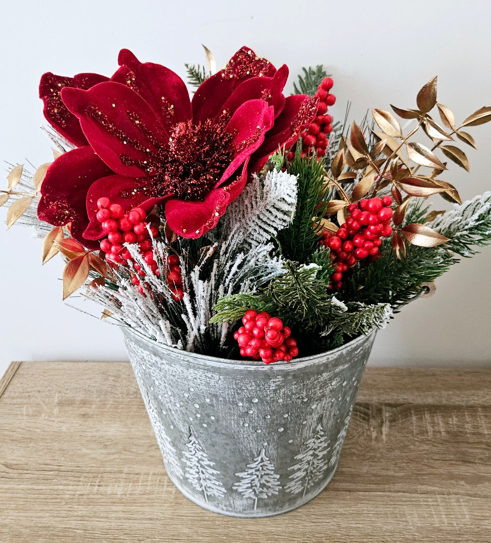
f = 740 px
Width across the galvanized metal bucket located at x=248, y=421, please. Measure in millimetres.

Around 157 millimetres across.

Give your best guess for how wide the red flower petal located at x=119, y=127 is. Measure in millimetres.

Somewhere near 50 millimetres.

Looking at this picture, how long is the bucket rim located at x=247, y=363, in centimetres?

Maybe 17.7 centimetres.

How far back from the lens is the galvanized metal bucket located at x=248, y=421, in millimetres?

That's 571 millimetres.

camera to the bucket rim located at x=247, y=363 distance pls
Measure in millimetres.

The camera is 523 millimetres from the bucket rim located at x=247, y=363.

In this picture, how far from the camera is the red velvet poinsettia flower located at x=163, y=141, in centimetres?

It's about 54.9 centimetres away.

